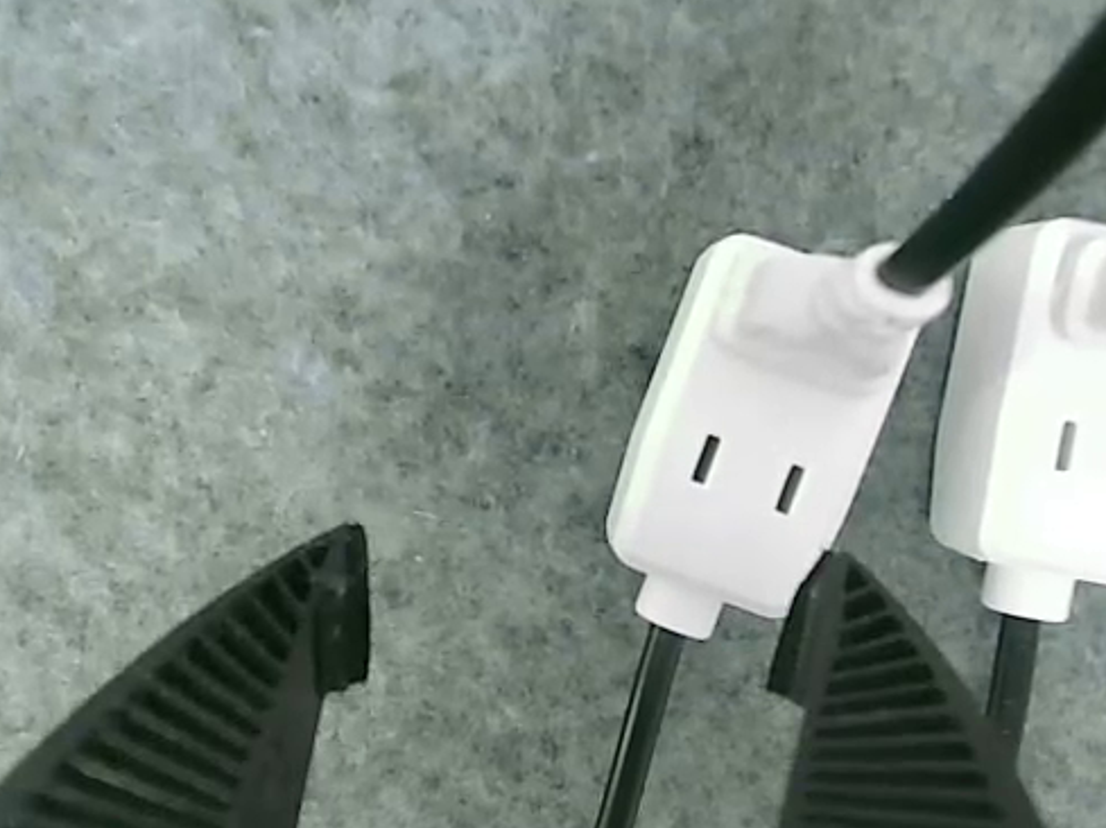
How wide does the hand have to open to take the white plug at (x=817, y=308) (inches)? 1.2 inches
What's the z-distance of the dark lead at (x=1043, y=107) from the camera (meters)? 0.073 meters
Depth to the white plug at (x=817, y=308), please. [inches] 4.7 inches
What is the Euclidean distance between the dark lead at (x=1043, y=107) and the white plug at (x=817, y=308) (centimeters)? 4.7 centimeters
